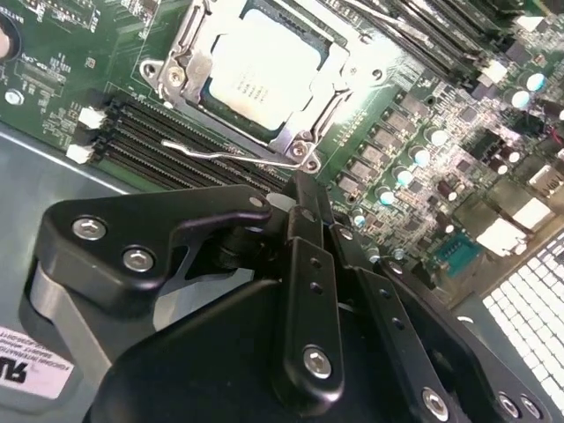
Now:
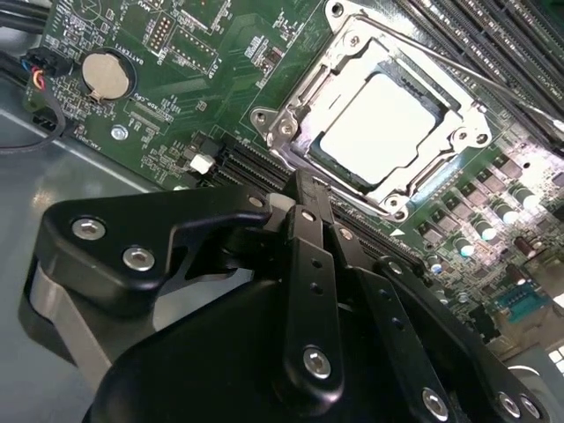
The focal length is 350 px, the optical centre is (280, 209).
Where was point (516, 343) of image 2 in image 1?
[455, 295]
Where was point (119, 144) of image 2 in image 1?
[16, 109]
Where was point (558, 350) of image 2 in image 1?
[490, 295]
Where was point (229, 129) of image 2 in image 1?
[122, 85]
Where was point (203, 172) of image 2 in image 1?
[95, 128]
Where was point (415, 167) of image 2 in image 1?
[313, 110]
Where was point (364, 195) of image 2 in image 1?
[268, 144]
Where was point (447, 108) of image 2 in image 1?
[331, 43]
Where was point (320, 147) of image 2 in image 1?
[211, 94]
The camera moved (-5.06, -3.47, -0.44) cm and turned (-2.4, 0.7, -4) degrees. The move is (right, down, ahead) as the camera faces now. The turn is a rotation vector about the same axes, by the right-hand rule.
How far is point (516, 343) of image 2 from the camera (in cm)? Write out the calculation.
Same point in image 1: (455, 295)
Lens distortion: small
Corrected for the turn = (455, 295) rotated by (2.4, -0.7, 4) degrees = (442, 291)
Shift in x = 442 - 516 = -74 px
Pixels from centre = 442 - 280 = 162 px
Depth = (focal length * move right - pixels from centre * move ahead) / shift = (350 * (-5.06) - 162 * (-0.44)) / (-74) = (-1771 - (-71.28)) / (-74) = -1699.72 / (-74) = 23.0 cm
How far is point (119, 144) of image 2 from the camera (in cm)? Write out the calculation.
Same point in image 1: (16, 109)
Lens distortion: small
Corrected for the turn = (16, 109) rotated by (2.4, -0.7, 4) degrees = (14, 73)
Shift in x = 14 - 119 = -105 px
Pixels from centre = 14 - 280 = -266 px
Depth = (focal length * move right - pixels from centre * move ahead) / shift = (350 * (-5.06) - (-266) * (-0.44)) / (-105) = (-1771 - 117.04) / (-105) = -1888.04 / (-105) = 18.0 cm
